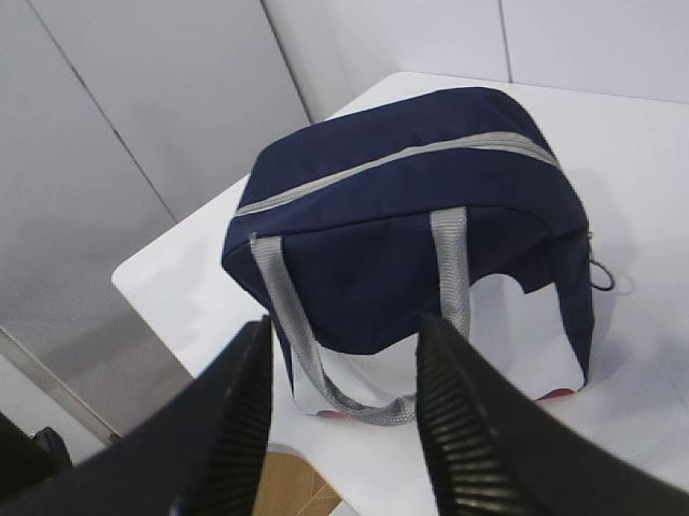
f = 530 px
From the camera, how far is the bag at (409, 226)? approx. 30.0 centimeters
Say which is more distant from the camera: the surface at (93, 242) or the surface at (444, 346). the surface at (93, 242)
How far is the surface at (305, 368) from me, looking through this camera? approx. 34.0 centimeters
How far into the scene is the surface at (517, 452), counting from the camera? approx. 6.9 centimeters
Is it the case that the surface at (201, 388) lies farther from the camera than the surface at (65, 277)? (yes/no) no
